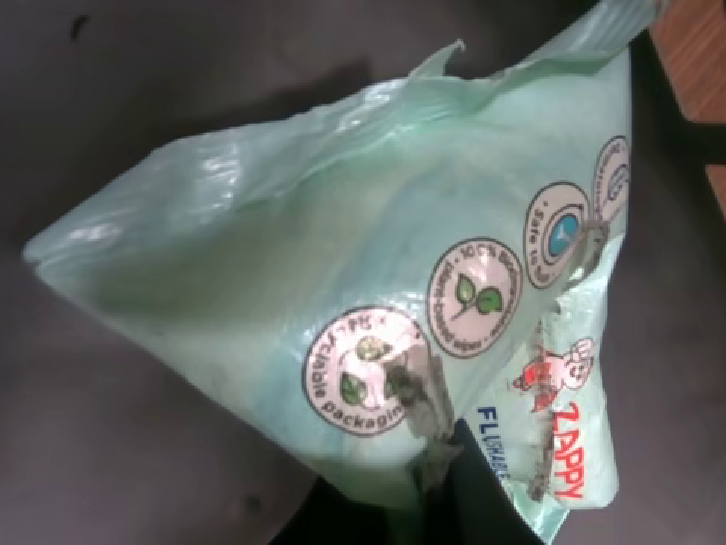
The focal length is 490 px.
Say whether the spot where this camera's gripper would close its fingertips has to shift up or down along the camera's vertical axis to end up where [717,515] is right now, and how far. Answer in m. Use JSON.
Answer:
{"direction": "down", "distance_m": 0.058}

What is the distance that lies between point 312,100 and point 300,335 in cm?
4.2

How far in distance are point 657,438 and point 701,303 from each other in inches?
1.93

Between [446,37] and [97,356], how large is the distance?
82mm

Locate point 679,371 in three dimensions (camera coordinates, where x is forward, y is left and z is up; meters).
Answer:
(0.135, -0.093, -0.029)

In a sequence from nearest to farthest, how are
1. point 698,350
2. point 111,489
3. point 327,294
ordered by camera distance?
point 327,294, point 111,489, point 698,350

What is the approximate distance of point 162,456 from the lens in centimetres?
9.7

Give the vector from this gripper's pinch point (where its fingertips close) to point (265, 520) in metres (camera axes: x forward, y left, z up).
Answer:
(0.014, 0.029, -0.020)

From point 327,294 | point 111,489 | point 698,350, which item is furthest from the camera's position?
point 698,350

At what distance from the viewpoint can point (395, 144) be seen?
0.252 ft

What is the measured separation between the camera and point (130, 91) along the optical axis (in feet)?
0.255

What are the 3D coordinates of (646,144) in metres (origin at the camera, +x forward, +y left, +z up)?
(0.097, -0.059, 0.027)

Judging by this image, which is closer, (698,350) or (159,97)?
(159,97)

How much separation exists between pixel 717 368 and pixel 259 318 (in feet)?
0.465

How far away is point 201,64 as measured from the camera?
0.079 m

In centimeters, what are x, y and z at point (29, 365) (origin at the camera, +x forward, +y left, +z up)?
(8.5, 5.4, -1.5)

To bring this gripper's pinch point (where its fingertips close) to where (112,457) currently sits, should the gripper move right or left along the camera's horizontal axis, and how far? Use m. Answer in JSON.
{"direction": "left", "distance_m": 0.054}

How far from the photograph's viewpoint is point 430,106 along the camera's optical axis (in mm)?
77

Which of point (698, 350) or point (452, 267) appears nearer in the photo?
point (452, 267)

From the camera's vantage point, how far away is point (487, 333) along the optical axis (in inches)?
2.96

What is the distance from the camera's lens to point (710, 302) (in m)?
0.123

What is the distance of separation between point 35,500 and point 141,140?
0.067m

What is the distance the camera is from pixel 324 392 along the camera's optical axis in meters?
0.068

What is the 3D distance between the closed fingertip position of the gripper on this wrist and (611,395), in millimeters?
71

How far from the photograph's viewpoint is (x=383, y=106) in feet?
0.254

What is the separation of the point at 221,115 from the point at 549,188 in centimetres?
5.4

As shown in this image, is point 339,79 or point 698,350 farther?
point 698,350
